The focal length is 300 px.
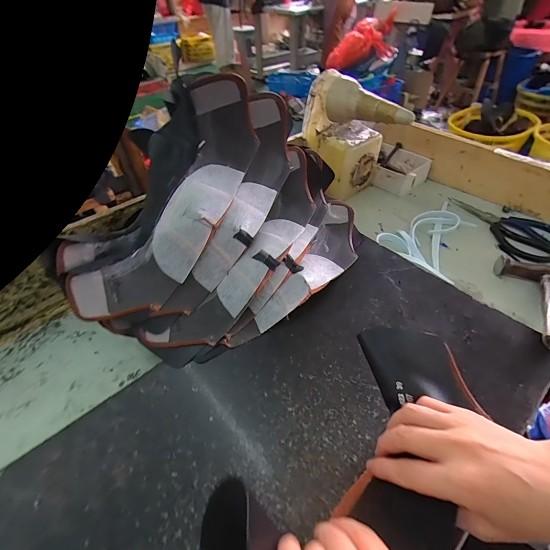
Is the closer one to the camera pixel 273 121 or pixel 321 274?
pixel 273 121

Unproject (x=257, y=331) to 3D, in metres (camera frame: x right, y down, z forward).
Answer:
(-0.022, 0.070, 0.367)

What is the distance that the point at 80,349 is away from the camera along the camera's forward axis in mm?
401

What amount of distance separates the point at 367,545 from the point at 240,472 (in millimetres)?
123

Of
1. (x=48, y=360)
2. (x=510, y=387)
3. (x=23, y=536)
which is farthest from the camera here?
(x=48, y=360)

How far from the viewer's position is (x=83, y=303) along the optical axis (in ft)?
1.042

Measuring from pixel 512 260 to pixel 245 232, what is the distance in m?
0.404

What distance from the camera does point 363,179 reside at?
604 millimetres

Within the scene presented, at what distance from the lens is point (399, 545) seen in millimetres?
337

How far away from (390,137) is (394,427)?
24.71 inches

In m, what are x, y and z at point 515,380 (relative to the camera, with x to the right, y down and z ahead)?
(0.252, 0.111, 0.312)

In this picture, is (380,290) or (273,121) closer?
(273,121)

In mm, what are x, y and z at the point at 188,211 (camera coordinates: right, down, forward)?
(-96, -71, 329)

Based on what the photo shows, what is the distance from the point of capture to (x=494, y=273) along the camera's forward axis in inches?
17.90

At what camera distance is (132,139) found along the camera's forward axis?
4.960 feet

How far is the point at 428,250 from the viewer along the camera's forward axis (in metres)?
0.496

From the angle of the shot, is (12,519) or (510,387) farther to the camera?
(510,387)

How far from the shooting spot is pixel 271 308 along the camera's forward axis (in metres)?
0.374

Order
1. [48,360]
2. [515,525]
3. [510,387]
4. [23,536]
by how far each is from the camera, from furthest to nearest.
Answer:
[48,360] → [510,387] → [23,536] → [515,525]

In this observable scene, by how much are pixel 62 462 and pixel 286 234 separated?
1.101 ft

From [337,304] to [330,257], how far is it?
81 millimetres

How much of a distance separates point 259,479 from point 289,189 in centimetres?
33.2

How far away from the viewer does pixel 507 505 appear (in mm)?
184
